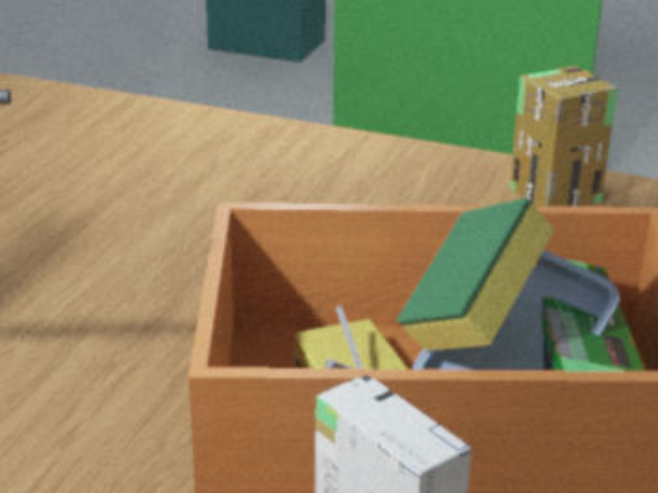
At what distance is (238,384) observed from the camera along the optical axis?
0.840m

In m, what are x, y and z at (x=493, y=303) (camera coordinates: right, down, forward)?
(0.118, 0.041, 0.891)

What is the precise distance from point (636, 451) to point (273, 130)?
29.42 inches

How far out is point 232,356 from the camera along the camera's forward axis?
106.7 cm

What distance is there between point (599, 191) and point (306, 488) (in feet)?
1.944

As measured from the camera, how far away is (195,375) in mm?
839

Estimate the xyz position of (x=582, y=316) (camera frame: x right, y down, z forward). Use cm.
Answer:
(20.0, 5.5, 97.6)

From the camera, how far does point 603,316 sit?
96.6 centimetres

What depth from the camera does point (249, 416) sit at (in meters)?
0.853

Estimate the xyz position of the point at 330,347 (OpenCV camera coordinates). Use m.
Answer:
(0.002, 0.084, 1.030)

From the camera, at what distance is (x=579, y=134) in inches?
50.57

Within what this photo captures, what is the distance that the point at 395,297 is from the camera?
109.7 cm

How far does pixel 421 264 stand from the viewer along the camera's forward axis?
3.547 ft

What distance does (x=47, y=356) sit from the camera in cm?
107.0
